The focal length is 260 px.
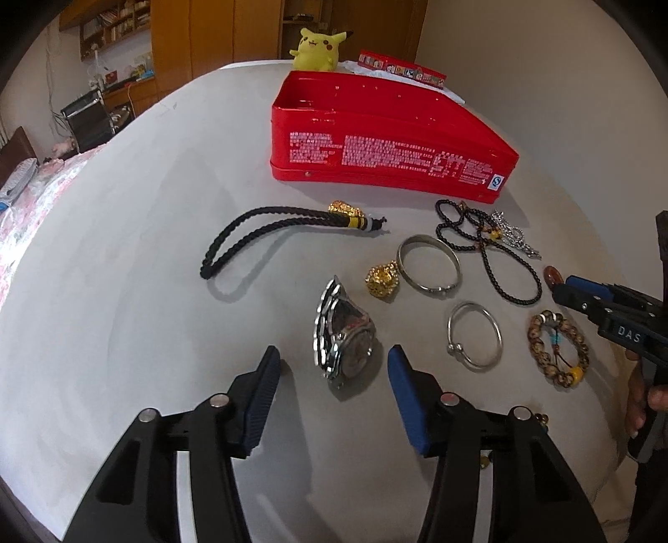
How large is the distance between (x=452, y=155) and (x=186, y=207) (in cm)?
23.5

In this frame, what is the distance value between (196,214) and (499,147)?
318 millimetres

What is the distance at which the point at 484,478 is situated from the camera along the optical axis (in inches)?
3.61

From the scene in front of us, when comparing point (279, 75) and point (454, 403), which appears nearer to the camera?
point (454, 403)

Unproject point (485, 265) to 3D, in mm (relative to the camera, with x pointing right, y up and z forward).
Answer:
(119, 15, 177)

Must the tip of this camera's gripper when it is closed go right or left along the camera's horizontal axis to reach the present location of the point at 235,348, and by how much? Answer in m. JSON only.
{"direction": "left", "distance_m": 0.051}

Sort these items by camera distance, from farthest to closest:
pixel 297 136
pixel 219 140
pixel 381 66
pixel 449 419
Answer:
pixel 381 66
pixel 219 140
pixel 297 136
pixel 449 419

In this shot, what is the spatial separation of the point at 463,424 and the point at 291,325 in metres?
0.10

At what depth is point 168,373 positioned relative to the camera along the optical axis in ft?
0.36

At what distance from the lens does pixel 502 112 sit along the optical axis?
991 millimetres

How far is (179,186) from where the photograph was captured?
19.7cm

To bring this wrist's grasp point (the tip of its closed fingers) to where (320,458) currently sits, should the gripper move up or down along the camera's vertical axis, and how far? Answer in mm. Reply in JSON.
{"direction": "down", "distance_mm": 46}

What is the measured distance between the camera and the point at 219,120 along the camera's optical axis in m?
0.29

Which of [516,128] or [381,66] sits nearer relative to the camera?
[381,66]

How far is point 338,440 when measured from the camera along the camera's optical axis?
10.4 centimetres

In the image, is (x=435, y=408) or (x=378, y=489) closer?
(x=435, y=408)

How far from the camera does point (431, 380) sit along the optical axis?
0.09 meters

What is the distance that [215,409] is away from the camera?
6.7 cm

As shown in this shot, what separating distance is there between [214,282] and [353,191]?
137 mm

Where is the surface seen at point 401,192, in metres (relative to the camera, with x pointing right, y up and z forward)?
(0.061, 0.085, 0.220)

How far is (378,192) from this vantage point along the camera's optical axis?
0.21m

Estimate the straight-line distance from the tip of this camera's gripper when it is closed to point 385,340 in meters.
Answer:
0.03

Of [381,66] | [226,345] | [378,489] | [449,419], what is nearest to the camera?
[449,419]

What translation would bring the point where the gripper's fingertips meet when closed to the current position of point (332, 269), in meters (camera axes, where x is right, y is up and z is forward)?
(-0.001, 0.044, 0.029)

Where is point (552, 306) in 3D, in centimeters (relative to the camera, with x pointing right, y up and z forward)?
(19.4, -2.0, 16.6)

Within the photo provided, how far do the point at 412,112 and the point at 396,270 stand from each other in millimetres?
341

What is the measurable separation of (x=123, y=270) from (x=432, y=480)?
234mm
